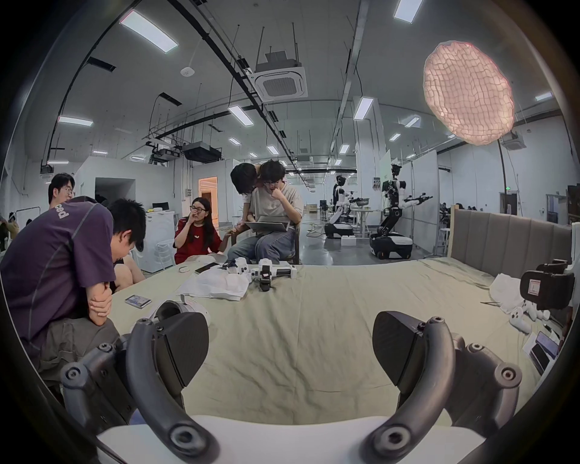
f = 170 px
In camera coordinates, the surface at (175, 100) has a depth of 155.3 in.
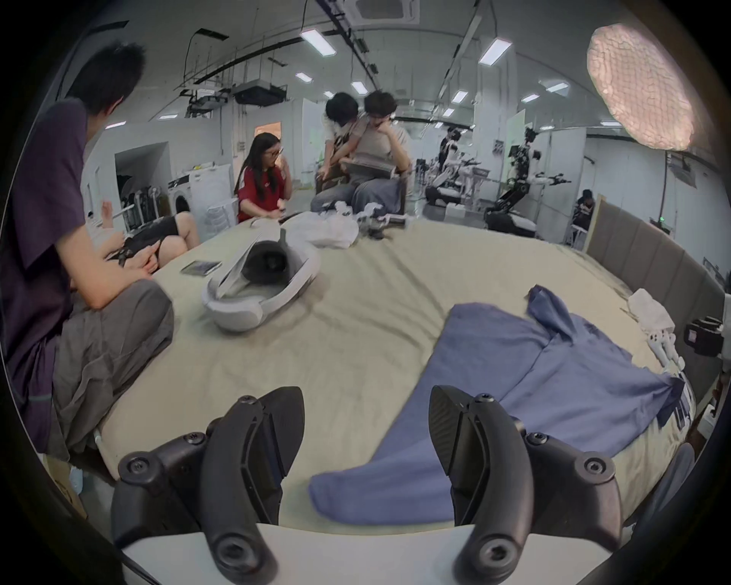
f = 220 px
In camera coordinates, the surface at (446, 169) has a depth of 134.8 in.
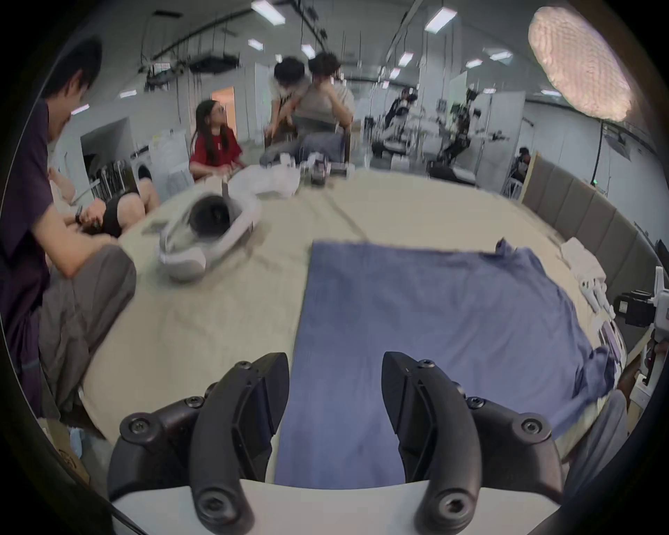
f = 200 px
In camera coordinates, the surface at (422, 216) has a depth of 21.2 in.
